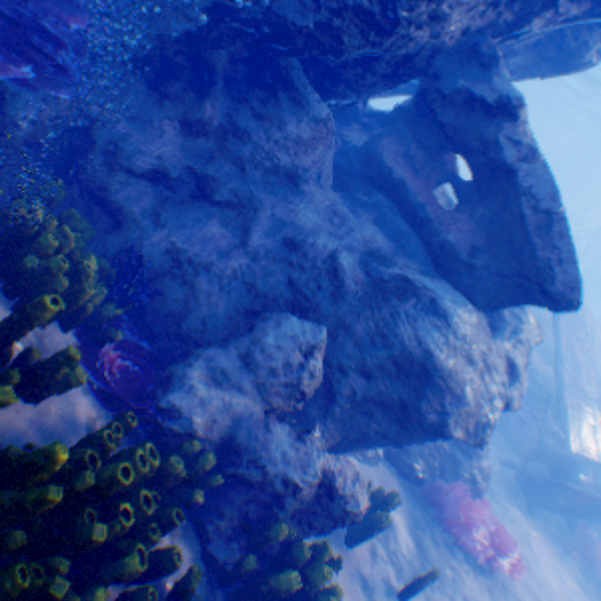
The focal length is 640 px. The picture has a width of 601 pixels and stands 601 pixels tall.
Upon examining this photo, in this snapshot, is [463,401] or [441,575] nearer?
[463,401]

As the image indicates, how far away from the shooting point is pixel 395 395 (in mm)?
7262

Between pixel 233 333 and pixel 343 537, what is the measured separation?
2.99 m

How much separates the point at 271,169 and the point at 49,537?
4.46 meters

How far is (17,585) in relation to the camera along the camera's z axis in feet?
11.6

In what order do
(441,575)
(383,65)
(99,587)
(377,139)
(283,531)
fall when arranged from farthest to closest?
(441,575) > (377,139) > (383,65) > (283,531) > (99,587)

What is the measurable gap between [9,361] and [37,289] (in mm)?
674

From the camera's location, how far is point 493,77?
23.5 feet

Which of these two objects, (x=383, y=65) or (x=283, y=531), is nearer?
(x=283, y=531)

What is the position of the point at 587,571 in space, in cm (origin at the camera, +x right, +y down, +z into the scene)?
(642, 582, 1551)

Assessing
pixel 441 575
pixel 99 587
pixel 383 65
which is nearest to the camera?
pixel 99 587

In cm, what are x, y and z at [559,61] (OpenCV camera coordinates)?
(441, -405, 1012)

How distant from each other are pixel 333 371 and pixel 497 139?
3130mm

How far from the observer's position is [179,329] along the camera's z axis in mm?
6851

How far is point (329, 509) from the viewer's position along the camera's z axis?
6.30m

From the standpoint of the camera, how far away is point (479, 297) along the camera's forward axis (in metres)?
7.43

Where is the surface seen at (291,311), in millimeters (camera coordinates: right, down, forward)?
(-85, 64, 7017)

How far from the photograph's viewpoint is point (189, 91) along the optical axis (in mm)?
7103

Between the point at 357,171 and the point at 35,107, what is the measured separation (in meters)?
4.33

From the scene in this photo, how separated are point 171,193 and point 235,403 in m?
2.50

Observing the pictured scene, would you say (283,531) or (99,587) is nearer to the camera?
(99,587)

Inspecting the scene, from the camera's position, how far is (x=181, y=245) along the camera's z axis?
23.0 feet

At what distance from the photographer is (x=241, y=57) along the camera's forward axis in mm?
6979
